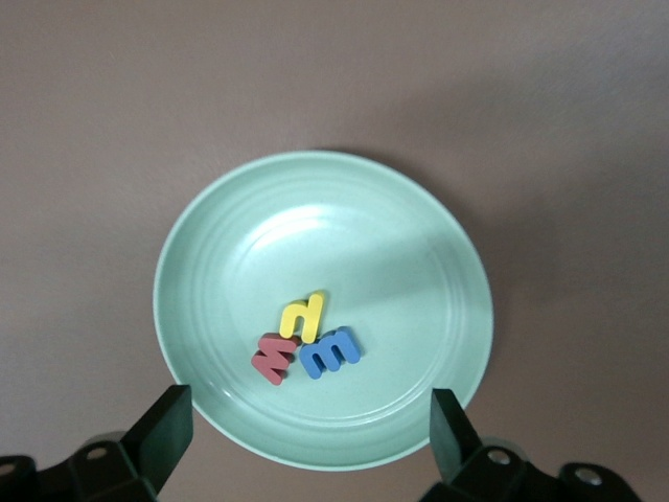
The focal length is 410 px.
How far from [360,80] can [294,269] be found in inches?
4.60

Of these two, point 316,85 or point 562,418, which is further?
point 562,418

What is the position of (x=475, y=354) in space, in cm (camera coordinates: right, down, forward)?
(7.9, 5.6, 23.2)

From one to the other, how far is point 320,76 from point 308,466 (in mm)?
240

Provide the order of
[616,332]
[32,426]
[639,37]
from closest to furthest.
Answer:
[639,37] < [616,332] < [32,426]

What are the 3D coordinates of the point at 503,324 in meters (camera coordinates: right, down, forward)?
(0.102, 0.043, 0.249)

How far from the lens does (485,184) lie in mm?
230

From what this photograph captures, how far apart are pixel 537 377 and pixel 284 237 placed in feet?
0.596

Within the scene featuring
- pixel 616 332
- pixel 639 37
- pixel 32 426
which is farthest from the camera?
pixel 32 426

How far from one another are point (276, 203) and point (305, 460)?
6.62 inches

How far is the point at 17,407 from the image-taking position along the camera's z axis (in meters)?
0.314

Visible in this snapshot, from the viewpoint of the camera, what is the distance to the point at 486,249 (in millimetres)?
239

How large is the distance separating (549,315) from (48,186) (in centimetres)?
33.0

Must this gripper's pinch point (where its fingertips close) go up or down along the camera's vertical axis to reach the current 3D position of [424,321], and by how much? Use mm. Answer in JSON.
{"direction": "up", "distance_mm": 22}

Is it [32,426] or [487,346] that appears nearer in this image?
[487,346]

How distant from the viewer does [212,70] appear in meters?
0.234

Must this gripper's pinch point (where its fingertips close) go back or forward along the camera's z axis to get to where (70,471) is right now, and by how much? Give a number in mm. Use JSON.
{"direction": "back", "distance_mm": 66}

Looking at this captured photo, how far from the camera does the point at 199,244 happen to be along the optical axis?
9.70 inches

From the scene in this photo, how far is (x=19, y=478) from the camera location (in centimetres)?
9.4

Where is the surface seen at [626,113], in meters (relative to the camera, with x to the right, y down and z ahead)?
(0.153, -0.075, 0.213)

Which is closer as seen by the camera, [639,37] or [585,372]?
[639,37]

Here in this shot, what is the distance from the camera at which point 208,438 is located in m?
0.299

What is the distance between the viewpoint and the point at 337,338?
0.252m

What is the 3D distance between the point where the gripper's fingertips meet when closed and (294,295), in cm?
10.1

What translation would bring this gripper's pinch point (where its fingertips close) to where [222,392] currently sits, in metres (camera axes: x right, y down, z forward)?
(-0.067, 0.030, 0.106)

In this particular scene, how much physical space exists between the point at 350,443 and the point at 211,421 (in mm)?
92

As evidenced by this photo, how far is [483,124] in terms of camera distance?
223mm
